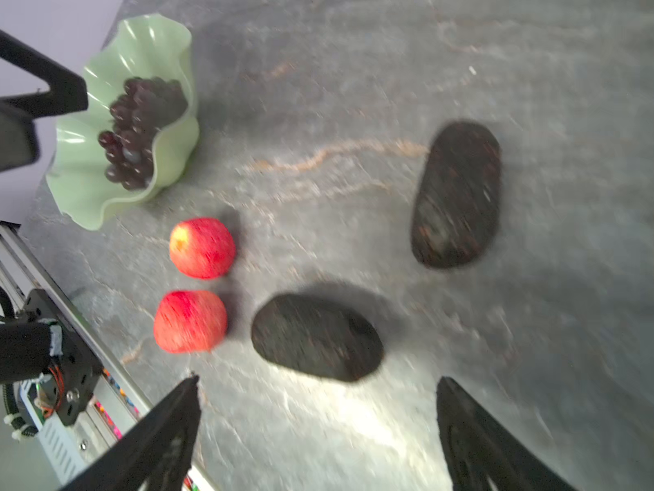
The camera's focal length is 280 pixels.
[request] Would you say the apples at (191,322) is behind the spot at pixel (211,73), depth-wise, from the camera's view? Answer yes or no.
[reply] No
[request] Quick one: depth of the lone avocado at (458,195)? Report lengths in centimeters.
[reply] 15.3 centimetres
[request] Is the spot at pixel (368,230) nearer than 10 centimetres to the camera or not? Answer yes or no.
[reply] No
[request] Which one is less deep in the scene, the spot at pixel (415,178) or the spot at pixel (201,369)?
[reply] The spot at pixel (415,178)
